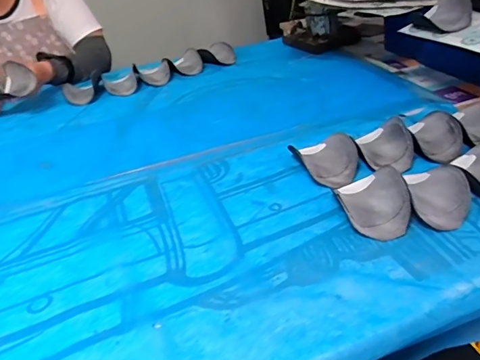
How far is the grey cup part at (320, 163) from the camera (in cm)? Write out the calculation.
Edges: (289, 150), (358, 150)
True size ≈ 12.2 cm
Apparent size = 358 - 289 = 69 px
Focal length ≈ 410 px
Depth = focal length × true size / apparent size = 410 × 12.2 / 69 = 72.5 cm
